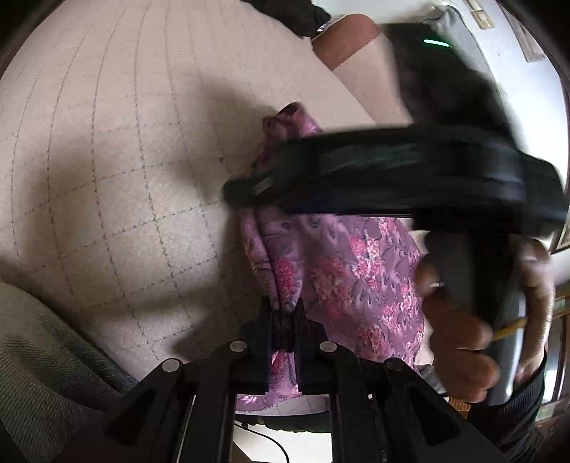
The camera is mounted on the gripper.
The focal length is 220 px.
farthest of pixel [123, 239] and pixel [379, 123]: Pixel [379, 123].
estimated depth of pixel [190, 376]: 6.2 cm.
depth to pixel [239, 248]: 17.4 cm.
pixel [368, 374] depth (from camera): 6.3 cm.
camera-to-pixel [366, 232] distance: 23.8 cm.
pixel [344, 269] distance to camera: 19.9 cm.
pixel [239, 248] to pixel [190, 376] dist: 12.0 cm.
